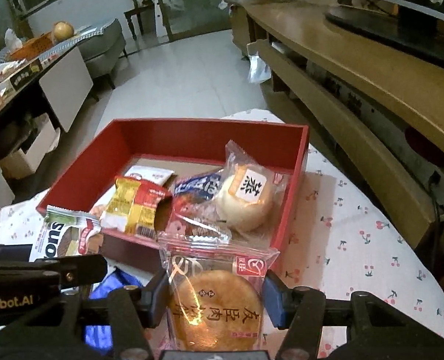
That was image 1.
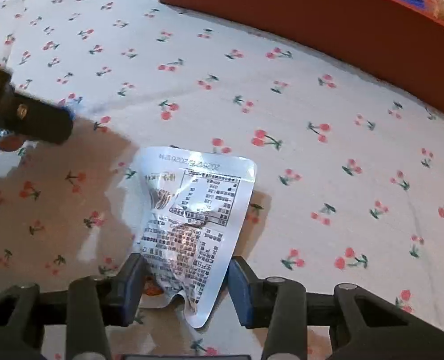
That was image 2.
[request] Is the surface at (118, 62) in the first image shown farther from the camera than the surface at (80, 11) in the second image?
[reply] yes
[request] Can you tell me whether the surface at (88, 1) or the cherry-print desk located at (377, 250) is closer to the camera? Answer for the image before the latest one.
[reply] cherry-print desk located at (377, 250)
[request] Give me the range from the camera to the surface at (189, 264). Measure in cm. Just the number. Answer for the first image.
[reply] 13.3
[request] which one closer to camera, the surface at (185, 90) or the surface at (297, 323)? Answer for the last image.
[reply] surface at (297, 323)
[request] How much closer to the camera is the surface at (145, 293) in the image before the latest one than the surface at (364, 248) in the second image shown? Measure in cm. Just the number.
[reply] 7.0
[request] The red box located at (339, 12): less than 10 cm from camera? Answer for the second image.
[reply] no
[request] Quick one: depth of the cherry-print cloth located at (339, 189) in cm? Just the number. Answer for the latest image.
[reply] 18.6
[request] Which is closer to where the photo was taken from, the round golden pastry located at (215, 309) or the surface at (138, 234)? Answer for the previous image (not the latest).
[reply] round golden pastry located at (215, 309)
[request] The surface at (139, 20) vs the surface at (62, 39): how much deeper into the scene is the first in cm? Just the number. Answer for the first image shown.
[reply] 148.5
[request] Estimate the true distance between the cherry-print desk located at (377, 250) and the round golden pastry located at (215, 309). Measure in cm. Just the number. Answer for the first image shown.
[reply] 21.1
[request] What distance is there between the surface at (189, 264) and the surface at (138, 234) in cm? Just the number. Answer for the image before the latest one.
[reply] 16.9
